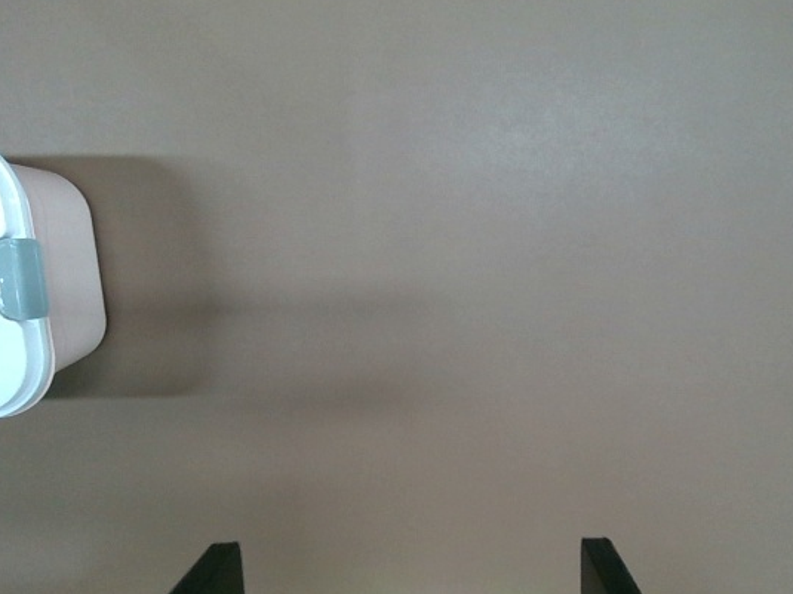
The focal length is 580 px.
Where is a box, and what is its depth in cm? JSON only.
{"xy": [20, 295], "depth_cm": 45.7}
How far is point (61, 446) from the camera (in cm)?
65.3
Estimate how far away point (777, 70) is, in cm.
56.8
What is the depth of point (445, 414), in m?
0.648
